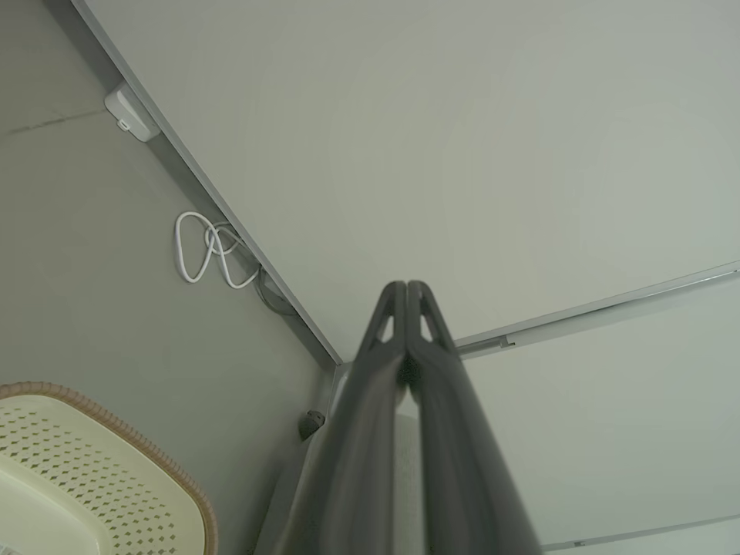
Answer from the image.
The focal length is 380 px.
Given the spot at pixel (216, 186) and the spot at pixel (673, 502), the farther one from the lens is the spot at pixel (673, 502).
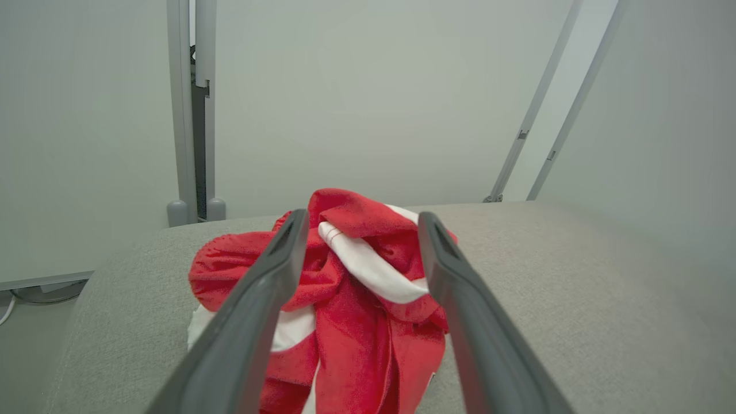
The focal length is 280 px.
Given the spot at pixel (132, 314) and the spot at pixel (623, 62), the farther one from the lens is the spot at pixel (623, 62).
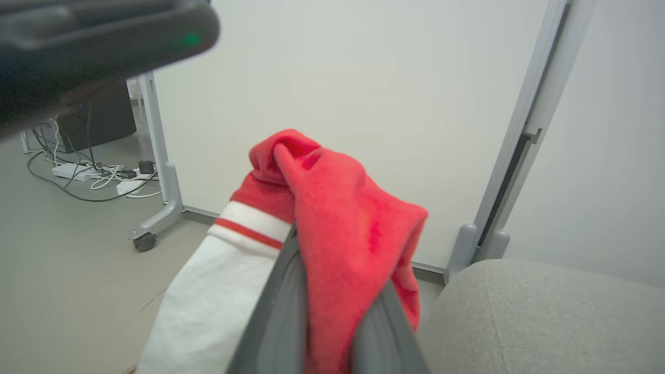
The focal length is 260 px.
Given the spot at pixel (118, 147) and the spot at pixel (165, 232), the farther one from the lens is the spot at pixel (118, 147).
